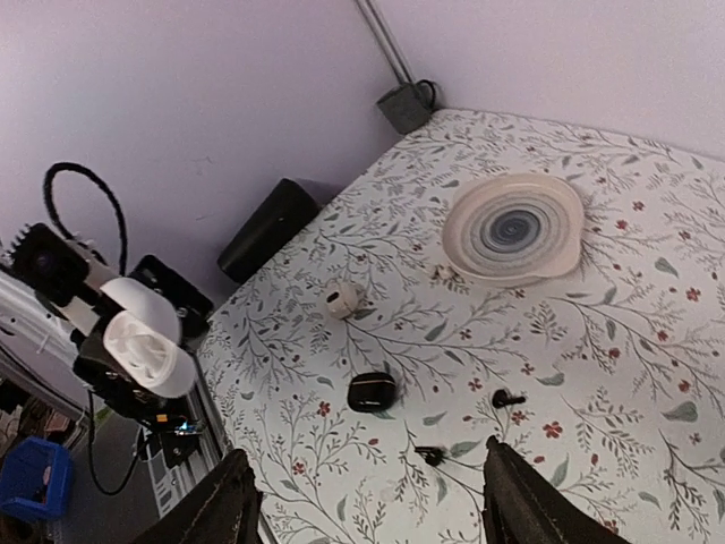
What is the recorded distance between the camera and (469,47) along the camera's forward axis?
1.944 feet

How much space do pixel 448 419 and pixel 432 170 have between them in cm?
43.1

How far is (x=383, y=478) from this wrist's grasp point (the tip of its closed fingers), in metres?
0.290

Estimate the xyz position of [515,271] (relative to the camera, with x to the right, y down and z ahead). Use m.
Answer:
(0.171, 0.002, 0.413)

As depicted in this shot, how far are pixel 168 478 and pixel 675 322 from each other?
26.04 inches

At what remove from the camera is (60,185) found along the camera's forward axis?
51.2 centimetres

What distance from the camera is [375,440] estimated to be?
37.4 centimetres

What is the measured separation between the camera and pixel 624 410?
268 mm

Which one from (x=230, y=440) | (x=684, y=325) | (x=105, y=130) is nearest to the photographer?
(x=684, y=325)

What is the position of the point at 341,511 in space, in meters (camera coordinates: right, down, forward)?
(-0.022, 0.241, 0.334)

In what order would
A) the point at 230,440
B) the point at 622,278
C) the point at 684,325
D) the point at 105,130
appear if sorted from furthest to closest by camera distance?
the point at 105,130, the point at 230,440, the point at 622,278, the point at 684,325

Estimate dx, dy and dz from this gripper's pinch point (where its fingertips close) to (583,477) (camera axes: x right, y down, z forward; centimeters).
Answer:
(18.0, 11.9, 15.8)

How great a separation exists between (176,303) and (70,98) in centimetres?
52.9

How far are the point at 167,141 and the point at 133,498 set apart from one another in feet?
1.978

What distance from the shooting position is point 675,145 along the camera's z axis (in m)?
0.405

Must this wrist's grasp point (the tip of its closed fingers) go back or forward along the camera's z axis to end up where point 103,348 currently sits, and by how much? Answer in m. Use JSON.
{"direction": "forward", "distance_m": 0.089}

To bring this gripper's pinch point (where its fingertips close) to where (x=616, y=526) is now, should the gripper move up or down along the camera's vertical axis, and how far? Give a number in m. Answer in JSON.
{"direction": "down", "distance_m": 0.148}

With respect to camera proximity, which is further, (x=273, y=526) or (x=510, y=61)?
(x=510, y=61)

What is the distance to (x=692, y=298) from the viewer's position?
0.941ft

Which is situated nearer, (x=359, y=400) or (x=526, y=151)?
(x=359, y=400)

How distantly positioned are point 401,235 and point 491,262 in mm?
166

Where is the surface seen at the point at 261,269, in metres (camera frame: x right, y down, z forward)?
(-0.190, -0.001, 0.699)

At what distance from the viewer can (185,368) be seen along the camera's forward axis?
150 mm

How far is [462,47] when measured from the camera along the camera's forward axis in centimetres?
60.3

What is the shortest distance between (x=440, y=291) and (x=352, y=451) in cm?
21.3

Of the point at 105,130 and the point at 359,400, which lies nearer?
the point at 359,400

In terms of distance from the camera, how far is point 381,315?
0.485 m
